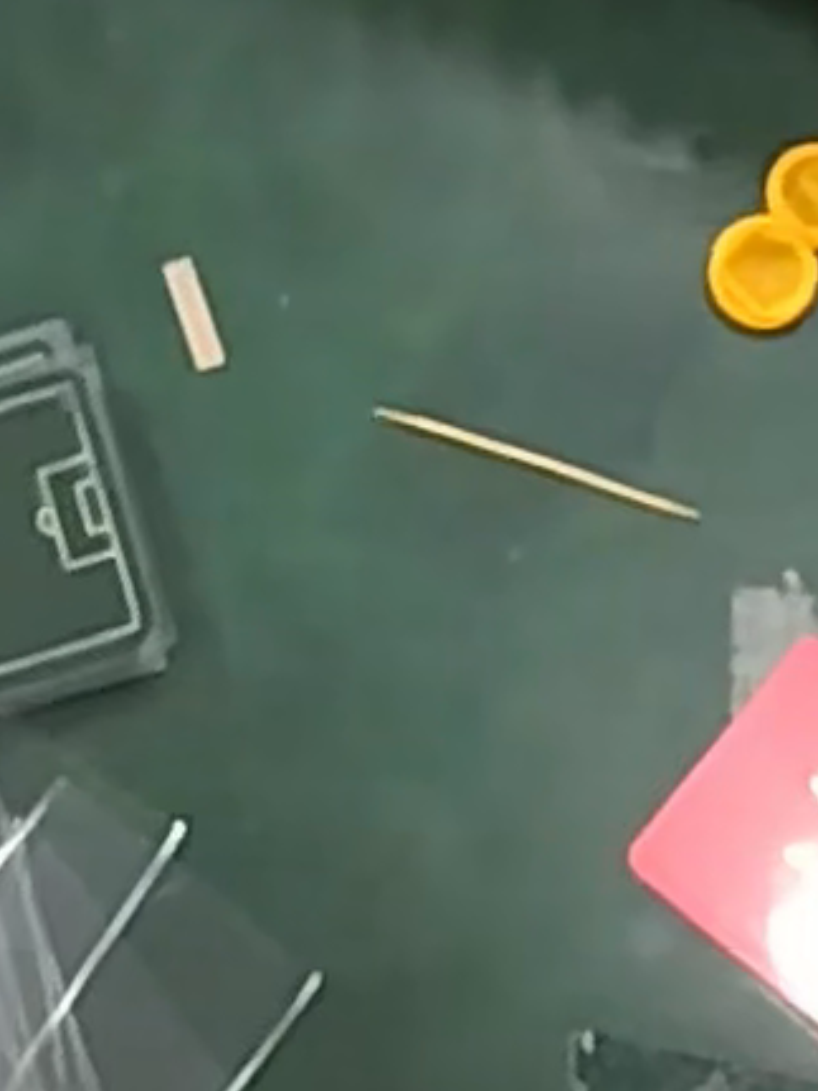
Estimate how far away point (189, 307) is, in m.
0.339
